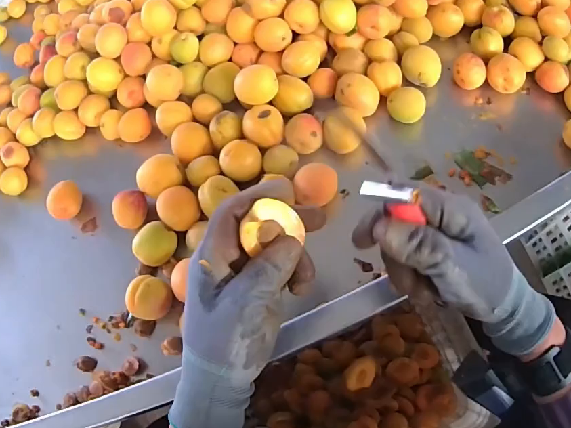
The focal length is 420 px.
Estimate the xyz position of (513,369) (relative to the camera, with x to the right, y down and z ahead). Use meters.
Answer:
(0.171, 0.114, 0.260)

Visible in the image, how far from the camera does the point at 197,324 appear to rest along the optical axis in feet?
0.782

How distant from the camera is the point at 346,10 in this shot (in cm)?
42.9

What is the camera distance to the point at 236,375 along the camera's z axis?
0.787 ft

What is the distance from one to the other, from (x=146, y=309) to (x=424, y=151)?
0.340 m

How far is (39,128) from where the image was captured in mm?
510

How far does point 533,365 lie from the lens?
244 mm

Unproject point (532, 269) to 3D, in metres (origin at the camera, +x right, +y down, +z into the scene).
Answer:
(0.488, 0.105, 0.711)

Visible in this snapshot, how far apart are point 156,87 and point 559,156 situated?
1.569 ft

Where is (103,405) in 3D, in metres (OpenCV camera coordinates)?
(-0.171, 0.181, 0.337)

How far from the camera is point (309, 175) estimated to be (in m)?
0.399

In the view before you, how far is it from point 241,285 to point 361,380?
0.290 meters

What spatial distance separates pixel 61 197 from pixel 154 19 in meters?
0.245

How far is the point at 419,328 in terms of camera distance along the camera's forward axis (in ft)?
2.068

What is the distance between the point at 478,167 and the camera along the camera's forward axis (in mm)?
413

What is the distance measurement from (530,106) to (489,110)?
5.9 centimetres

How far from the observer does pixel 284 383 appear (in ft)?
2.185
